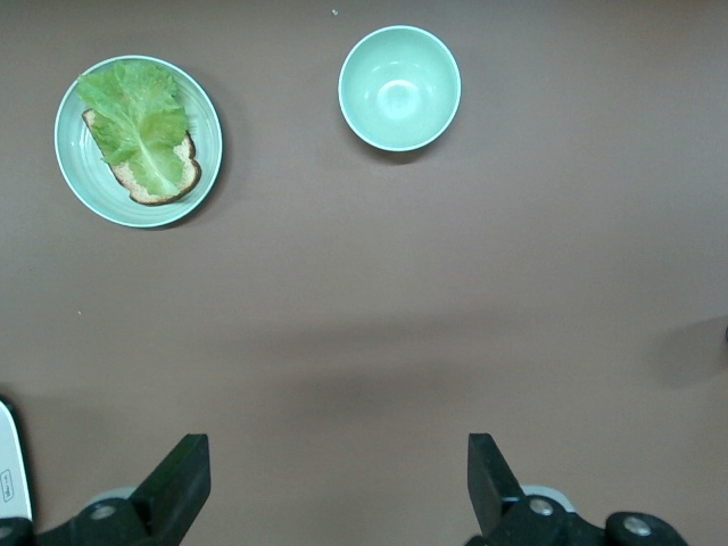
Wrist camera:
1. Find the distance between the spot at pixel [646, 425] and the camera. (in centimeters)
Maybe 57.5 cm.
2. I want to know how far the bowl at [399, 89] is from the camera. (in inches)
The camera is 20.6 in from the bowl at [399, 89].
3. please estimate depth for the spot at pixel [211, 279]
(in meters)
0.560 m from the camera.
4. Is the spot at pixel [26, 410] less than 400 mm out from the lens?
No
